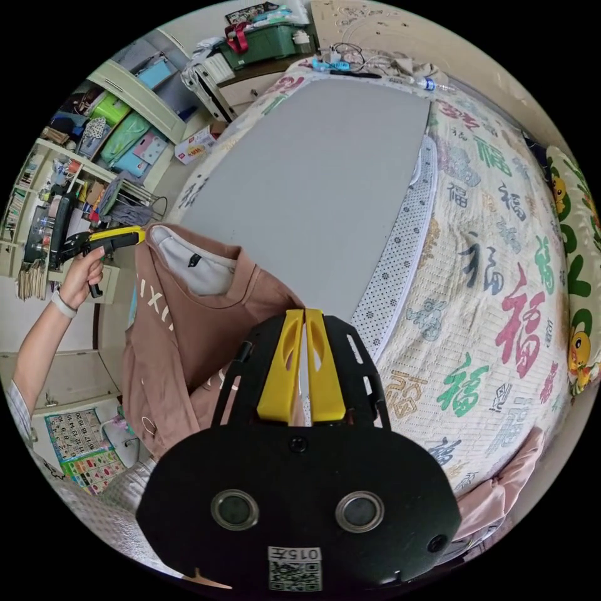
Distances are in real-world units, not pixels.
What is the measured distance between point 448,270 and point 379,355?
177 mm

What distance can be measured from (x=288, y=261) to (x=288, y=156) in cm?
23.8

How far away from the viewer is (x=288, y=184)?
274 mm

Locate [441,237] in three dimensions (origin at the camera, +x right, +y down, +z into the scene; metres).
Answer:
(0.229, -0.116, 0.226)

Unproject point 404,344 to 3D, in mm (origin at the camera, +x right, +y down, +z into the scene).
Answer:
(149, 54, 233)

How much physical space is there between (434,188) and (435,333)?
0.26m

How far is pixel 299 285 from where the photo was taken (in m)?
0.26

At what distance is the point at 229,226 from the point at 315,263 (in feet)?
0.60

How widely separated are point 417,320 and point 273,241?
25.4 centimetres

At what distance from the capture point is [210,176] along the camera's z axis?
32.3 cm

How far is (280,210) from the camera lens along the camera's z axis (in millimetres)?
274

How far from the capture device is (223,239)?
0.966 ft

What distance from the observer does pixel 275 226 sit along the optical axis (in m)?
0.27

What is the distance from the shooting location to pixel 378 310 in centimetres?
23.7

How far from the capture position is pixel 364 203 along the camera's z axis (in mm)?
246

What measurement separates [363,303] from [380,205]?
0.16 metres

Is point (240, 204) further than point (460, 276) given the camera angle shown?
Yes

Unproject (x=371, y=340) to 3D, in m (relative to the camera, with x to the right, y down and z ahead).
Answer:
(0.096, 0.046, 0.237)

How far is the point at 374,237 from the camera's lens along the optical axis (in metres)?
0.24
